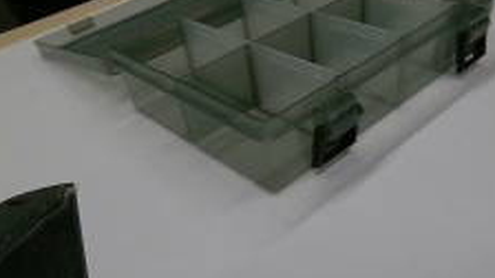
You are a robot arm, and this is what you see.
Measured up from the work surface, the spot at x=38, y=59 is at 0.000 m.
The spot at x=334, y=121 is 0.028 m above the work surface.
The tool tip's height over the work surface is 0.069 m.
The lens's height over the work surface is 0.145 m.
